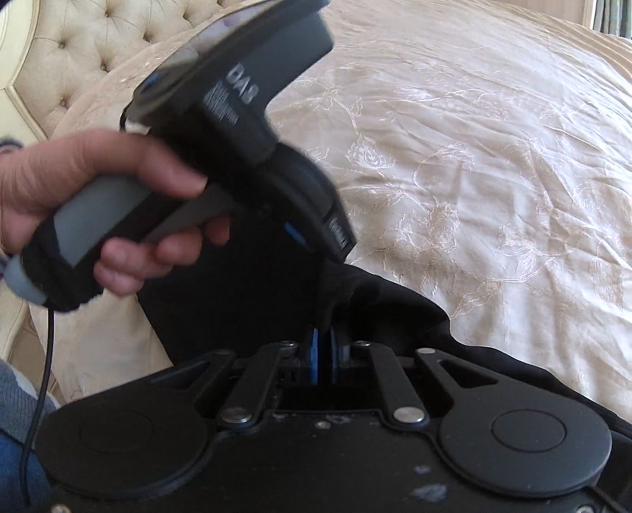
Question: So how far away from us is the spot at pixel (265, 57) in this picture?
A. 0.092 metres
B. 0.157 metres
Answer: A

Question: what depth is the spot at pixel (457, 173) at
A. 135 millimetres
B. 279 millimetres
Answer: B

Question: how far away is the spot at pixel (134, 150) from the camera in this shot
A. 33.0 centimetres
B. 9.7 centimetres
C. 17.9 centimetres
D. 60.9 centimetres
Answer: B

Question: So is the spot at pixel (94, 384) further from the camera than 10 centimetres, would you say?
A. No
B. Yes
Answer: B

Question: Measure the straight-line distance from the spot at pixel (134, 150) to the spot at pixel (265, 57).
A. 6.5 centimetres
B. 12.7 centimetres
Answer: A

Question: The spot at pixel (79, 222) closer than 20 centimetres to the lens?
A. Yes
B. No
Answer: A

